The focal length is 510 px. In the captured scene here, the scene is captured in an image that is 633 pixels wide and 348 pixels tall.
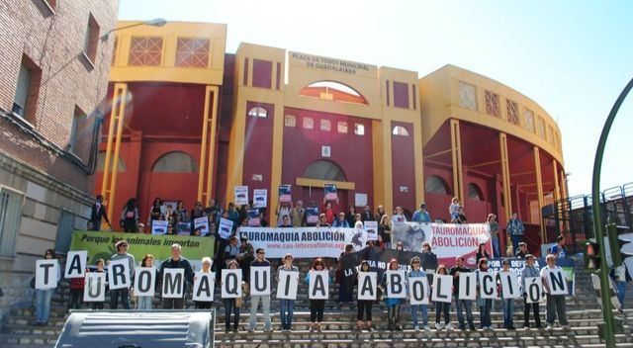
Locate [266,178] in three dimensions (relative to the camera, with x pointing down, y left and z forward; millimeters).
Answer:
(209, 2346, 23922)

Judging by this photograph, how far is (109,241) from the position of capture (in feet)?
46.4

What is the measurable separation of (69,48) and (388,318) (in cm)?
1154

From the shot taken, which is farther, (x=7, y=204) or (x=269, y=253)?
(x=269, y=253)

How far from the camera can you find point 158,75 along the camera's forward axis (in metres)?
22.5

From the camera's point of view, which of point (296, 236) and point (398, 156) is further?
point (398, 156)

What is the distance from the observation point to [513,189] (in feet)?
119

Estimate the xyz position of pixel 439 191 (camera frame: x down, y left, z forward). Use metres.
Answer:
(1.03, -7.30, 30.17)

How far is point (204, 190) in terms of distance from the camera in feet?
81.0

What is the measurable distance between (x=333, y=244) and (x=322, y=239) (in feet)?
1.24

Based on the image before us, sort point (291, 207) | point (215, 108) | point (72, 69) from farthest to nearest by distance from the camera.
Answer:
point (215, 108) > point (291, 207) > point (72, 69)

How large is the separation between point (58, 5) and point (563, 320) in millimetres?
15126

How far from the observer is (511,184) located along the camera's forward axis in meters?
36.3

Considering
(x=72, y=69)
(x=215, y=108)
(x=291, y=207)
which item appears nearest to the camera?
(x=72, y=69)

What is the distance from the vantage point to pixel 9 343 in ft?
32.3

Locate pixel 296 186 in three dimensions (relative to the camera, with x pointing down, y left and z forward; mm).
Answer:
(604, 990, 24859)

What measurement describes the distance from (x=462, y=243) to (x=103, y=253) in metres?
11.1

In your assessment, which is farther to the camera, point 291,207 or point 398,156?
point 398,156

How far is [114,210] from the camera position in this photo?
81.9 ft

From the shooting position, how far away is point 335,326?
11.1 m

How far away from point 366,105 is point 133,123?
11862mm

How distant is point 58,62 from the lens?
14062 mm

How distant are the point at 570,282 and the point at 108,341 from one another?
39.8 feet
